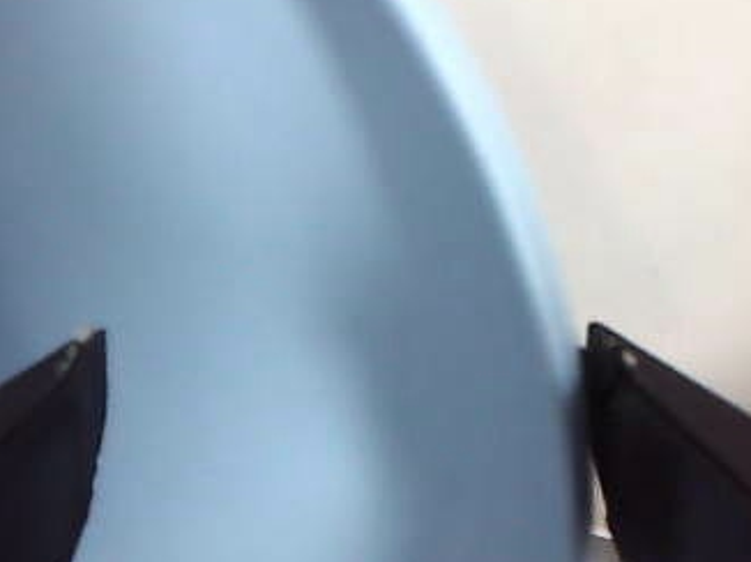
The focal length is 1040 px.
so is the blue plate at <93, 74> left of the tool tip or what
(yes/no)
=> yes
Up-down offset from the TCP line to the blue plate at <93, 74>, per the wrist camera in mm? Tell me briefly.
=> Estimate: 19 mm up.
